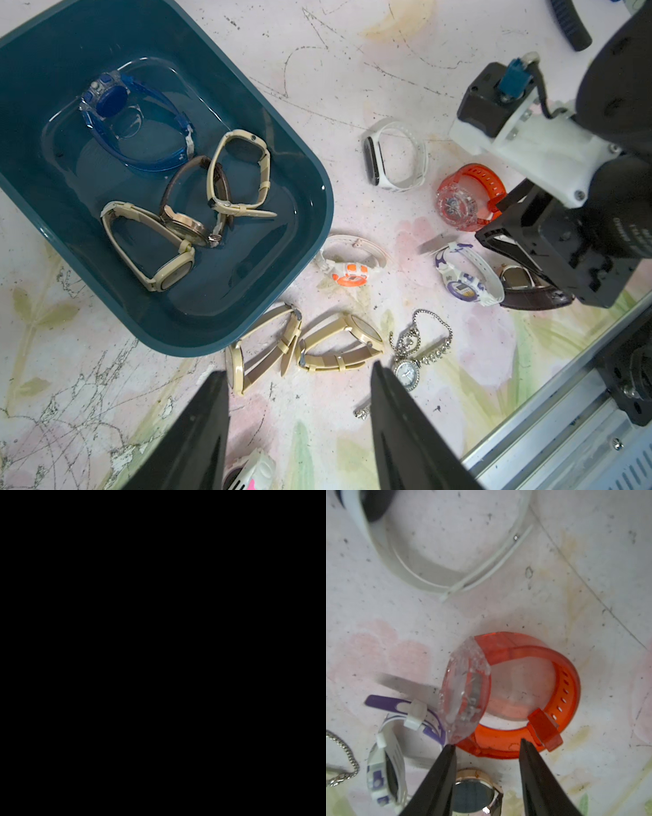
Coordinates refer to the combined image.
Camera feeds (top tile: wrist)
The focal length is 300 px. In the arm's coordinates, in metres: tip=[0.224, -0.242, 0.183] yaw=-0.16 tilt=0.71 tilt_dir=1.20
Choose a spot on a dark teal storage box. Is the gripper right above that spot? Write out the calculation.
Dark teal storage box: at (19, 74)
Where the gripper would land: (266, 326)
Gap right in the picture: about -0.187 m
Gap up in the picture: about 0.172 m
Picture right, in the arm's axes = (cos(yaw), sin(yaw)) = (cos(-0.16), sin(-0.16)) = (0.987, -0.159)
Picture up, in the arm's axes = (-sin(yaw), cos(yaw)) = (0.159, 0.987)
Move = gap right * picture right + gap up * picture up = -0.187 * (0.987, -0.159) + 0.172 * (0.159, 0.987) = (-0.157, 0.199) m
Target = tip + move = (0.224, -0.242) + (-0.157, 0.199) = (0.067, -0.043) m
Distance to move = sqrt((-0.157)^2 + 0.199^2) = 0.253 m
Lined up (within 0.02 m)? 0.253 >= 0.02, so no
